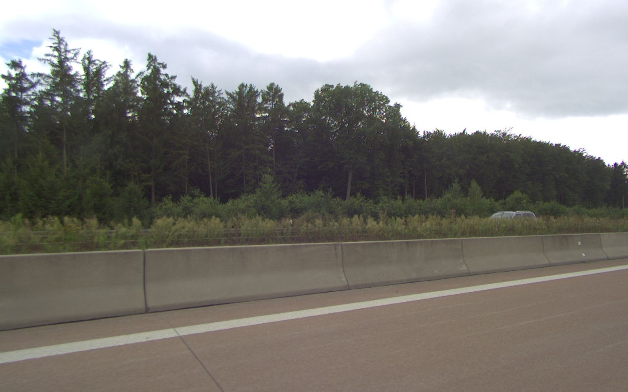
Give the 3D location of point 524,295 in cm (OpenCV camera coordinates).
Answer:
(360, 164, 666)

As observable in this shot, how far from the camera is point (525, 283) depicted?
25.7 ft

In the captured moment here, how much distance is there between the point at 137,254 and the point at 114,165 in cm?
5843

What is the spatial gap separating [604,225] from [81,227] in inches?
636

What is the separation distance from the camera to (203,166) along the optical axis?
76.2 m

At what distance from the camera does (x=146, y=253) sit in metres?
5.30

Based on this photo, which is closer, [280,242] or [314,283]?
[314,283]

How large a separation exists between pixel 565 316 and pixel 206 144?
204 ft

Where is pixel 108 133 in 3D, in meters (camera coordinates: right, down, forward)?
(-30.81, -8.96, 55.63)

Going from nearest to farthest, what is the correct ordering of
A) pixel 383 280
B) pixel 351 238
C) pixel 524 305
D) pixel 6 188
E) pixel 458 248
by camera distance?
1. pixel 524 305
2. pixel 383 280
3. pixel 351 238
4. pixel 458 248
5. pixel 6 188

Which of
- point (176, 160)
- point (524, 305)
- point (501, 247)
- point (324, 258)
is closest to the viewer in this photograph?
point (524, 305)

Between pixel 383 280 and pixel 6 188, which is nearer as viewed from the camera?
pixel 383 280

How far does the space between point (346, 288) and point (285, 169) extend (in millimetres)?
69805

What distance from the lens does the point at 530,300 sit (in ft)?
20.9

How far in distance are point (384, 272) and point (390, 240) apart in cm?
69

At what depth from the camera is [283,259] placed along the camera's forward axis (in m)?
6.44

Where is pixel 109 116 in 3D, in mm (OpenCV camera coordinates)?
(-30536, -11411, 55453)

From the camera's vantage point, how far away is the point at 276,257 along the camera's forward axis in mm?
6388

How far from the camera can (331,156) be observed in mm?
78317

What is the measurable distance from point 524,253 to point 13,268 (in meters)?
11.1

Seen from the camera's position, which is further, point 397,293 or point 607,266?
point 607,266

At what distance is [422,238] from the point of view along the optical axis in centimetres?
848

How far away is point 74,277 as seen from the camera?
4.71 m
